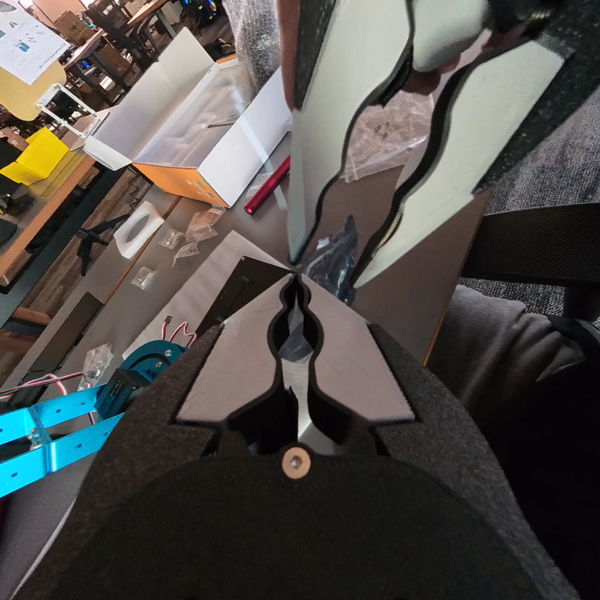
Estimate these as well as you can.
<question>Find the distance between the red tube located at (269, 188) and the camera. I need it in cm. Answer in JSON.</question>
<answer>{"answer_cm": 42.9}</answer>
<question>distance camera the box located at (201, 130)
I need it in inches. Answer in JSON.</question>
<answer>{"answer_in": 20.2}</answer>
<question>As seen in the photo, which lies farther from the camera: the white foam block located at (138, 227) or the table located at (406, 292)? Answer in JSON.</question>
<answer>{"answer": "white foam block"}</answer>
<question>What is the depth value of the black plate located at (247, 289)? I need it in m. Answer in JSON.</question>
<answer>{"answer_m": 0.353}</answer>
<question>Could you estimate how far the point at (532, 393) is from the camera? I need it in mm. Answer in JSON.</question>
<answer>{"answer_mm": 246}</answer>
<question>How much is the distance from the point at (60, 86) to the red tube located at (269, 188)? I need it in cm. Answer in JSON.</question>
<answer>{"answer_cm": 136.6}</answer>
